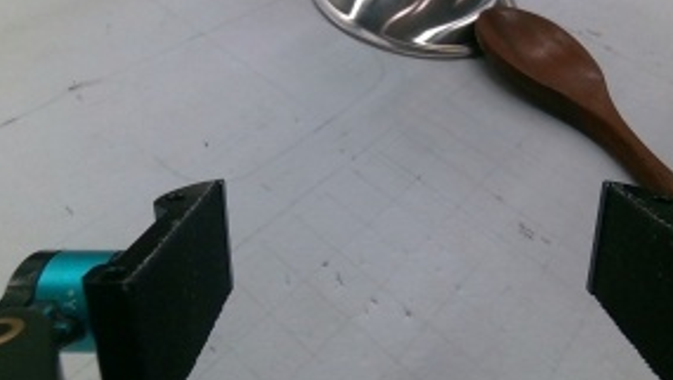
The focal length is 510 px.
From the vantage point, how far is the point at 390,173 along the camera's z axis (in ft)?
0.822

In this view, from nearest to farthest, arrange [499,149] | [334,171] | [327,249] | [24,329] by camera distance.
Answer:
1. [24,329]
2. [327,249]
3. [334,171]
4. [499,149]

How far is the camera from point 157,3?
32.0cm

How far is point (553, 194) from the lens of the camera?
252 mm

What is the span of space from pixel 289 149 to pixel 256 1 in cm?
13.3

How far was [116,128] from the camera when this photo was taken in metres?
0.251

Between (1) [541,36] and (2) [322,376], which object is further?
(1) [541,36]

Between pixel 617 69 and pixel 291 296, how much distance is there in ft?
0.892

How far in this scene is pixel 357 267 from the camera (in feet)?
0.704

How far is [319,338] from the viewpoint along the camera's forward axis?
194 mm

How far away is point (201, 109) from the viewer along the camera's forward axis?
26.5 centimetres

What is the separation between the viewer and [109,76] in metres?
0.274

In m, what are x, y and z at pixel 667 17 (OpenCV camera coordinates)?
(0.260, -0.136, 0.387)

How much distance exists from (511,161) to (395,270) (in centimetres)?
9.5

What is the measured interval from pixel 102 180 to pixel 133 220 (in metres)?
0.028

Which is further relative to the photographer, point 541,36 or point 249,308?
point 541,36

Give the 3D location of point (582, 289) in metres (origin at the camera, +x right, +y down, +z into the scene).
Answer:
(0.108, 0.043, 0.219)

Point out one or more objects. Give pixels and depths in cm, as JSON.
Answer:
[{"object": "wooden spoon", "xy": [582, 100], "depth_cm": 28.4}]
